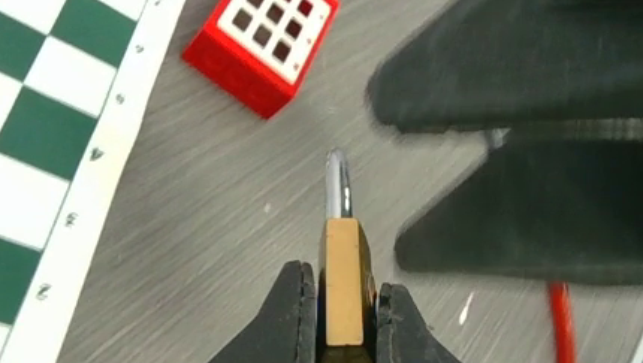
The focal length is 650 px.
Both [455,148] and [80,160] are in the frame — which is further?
[455,148]

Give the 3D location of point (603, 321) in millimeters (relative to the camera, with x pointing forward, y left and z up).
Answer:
(539, -245, -122)

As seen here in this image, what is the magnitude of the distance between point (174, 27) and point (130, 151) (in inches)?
3.46

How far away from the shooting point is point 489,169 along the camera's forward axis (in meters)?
0.193

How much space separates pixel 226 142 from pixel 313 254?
8.4 centimetres

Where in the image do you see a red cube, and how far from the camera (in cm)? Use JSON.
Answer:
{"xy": [260, 26], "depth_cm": 39.0}

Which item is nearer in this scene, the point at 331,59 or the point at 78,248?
the point at 78,248

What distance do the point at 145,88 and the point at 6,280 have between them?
0.128m

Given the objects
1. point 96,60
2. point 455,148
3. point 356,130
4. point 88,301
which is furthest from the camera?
point 455,148

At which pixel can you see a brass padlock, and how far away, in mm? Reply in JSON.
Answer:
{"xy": [344, 293], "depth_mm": 127}

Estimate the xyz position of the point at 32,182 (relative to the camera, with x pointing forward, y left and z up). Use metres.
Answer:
(0.314, 0.135, -0.001)

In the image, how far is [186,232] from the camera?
1.149 feet

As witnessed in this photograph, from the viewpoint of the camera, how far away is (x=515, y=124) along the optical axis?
4.32 inches

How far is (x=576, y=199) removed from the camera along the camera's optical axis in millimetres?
185

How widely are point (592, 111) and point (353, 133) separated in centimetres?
34.4

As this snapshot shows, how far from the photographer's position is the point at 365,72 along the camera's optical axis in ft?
1.573

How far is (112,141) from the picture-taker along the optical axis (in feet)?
1.126

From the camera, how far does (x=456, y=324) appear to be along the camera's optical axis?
43.8cm

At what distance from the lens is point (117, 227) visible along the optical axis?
0.330 meters
